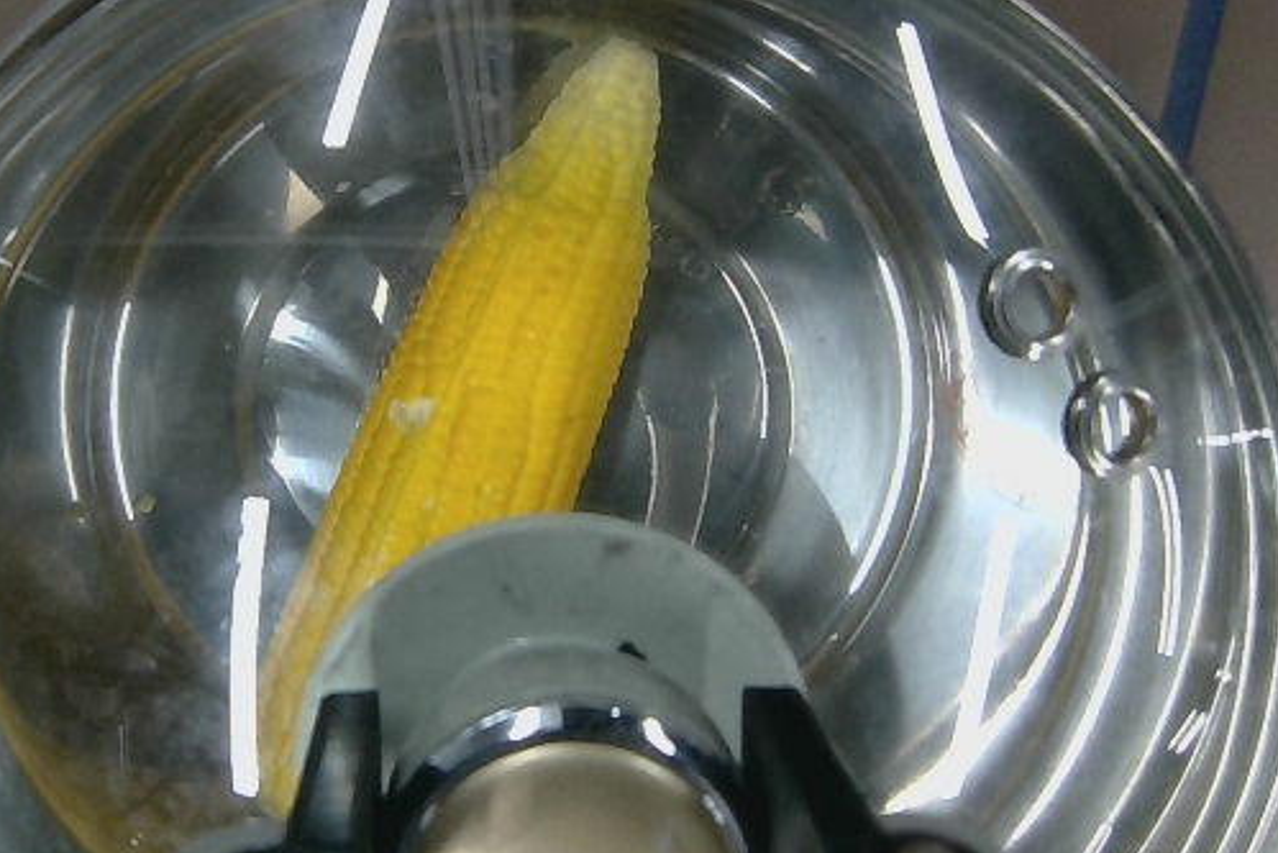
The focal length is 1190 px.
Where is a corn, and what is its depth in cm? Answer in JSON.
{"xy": [480, 426], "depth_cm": 23.6}
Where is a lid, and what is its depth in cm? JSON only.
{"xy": [954, 377], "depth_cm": 24.9}
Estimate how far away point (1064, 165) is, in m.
0.185
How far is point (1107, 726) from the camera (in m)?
0.206
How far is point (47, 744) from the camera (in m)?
0.224
